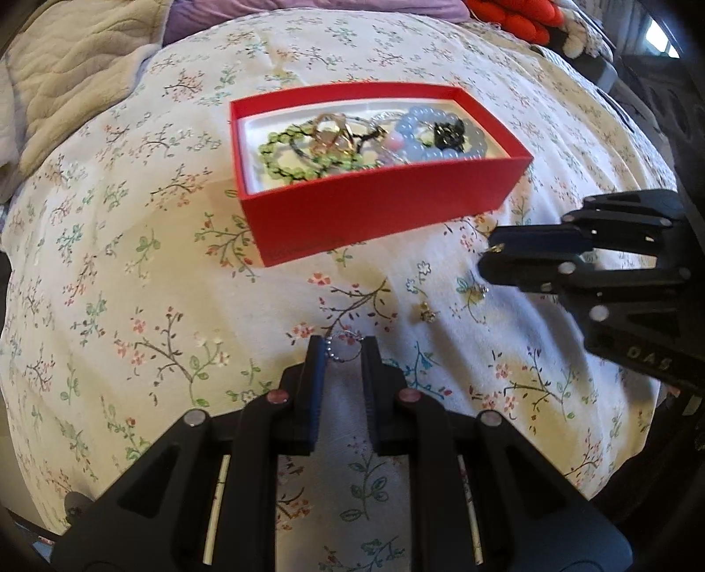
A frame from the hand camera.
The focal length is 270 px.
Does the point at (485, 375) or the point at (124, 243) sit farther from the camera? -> point at (124, 243)
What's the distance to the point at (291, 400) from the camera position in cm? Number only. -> 7.7
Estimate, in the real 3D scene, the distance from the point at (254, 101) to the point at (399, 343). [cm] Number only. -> 16.8
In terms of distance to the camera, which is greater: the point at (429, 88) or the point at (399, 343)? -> point at (429, 88)
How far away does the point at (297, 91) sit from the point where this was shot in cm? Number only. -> 14.3
